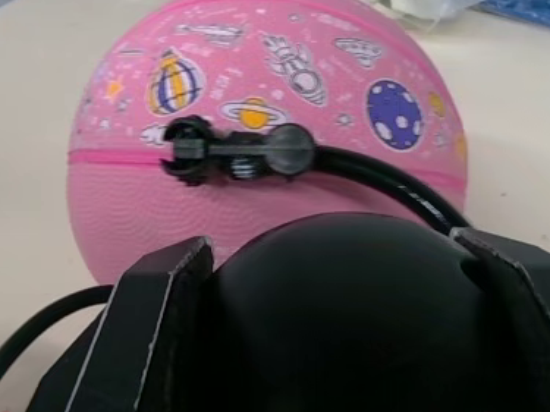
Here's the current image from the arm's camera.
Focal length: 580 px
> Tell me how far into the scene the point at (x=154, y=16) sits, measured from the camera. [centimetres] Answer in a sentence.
In camera coordinates, the point at (x=154, y=16) has a depth of 22.3 centimetres.
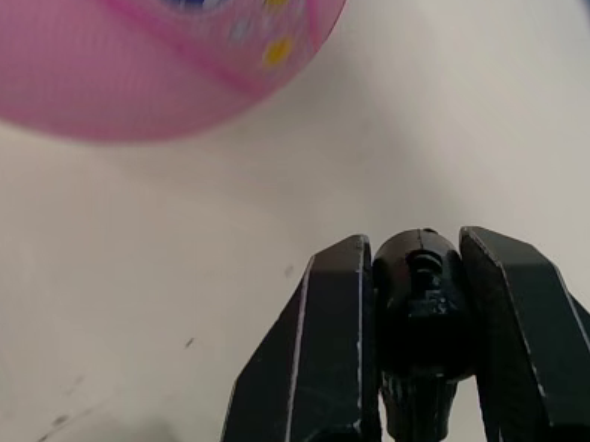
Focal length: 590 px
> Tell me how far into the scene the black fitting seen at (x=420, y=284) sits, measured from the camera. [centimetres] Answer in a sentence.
In camera coordinates, the black fitting seen at (x=420, y=284) has a depth of 8.4 centimetres.
